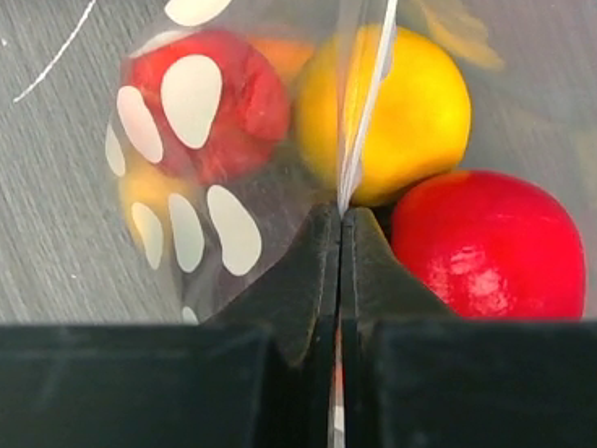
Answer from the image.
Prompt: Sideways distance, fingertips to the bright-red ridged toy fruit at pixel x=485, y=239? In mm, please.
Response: 49 mm to the right.

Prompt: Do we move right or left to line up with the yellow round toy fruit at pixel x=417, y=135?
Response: Right.

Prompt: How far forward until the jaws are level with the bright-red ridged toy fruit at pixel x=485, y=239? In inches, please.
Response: Around 1.3 in.

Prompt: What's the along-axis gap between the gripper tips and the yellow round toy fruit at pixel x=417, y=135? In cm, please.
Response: Around 8.4 cm.

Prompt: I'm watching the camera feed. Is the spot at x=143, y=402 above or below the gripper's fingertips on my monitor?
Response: Below.

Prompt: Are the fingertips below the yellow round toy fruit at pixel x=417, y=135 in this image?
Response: Yes.

